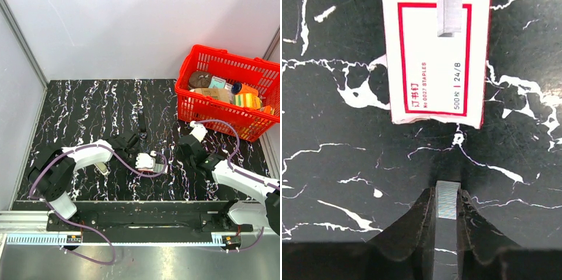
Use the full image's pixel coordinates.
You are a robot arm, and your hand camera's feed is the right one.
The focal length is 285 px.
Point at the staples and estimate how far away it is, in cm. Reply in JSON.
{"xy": [447, 201], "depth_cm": 15.5}
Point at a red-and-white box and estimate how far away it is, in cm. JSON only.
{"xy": [434, 69], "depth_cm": 11.1}
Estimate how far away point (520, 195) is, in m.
0.148
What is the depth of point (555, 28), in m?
0.109
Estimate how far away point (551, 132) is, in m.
0.129
